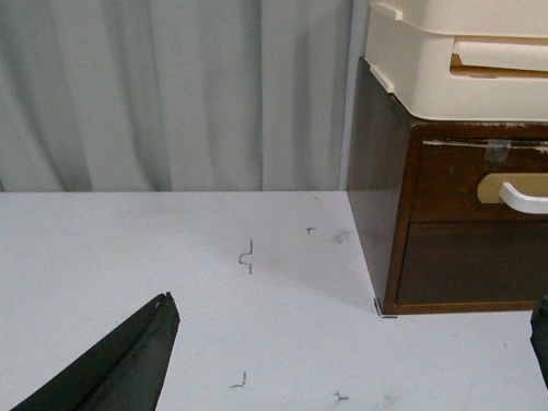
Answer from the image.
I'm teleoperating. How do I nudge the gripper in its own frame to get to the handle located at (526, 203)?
Right: 177mm, then down: 110mm, then forward: 239mm
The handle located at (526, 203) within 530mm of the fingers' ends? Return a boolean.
True
